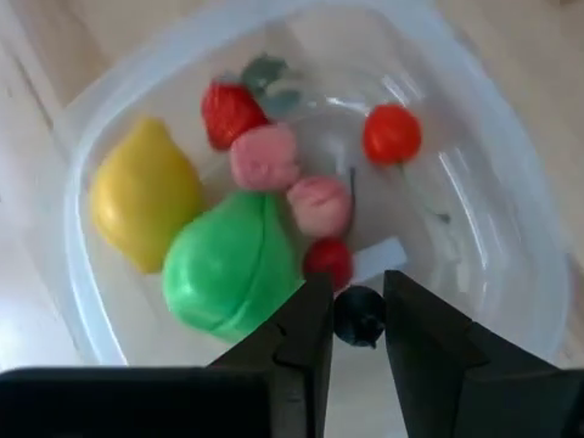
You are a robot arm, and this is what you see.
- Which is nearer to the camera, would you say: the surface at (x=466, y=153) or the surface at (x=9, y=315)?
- I'd say the surface at (x=466, y=153).
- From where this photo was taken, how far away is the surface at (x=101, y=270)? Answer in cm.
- Depth: 18.4 cm.
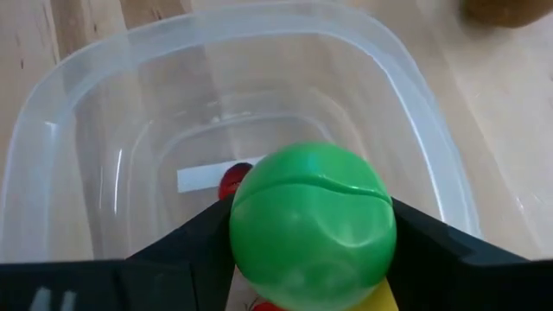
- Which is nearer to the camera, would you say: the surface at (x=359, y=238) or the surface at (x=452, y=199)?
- I'd say the surface at (x=359, y=238).
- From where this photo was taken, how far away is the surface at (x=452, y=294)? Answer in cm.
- Depth: 6.1 cm.
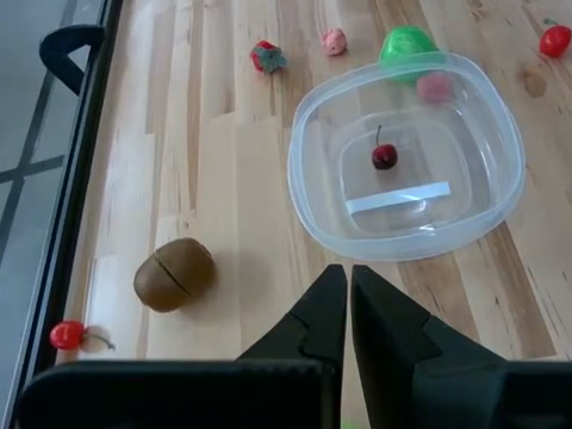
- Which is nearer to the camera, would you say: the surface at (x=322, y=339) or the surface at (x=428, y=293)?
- I'd say the surface at (x=322, y=339).
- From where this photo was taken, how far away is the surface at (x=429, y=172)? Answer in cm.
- Depth: 32.6 cm.
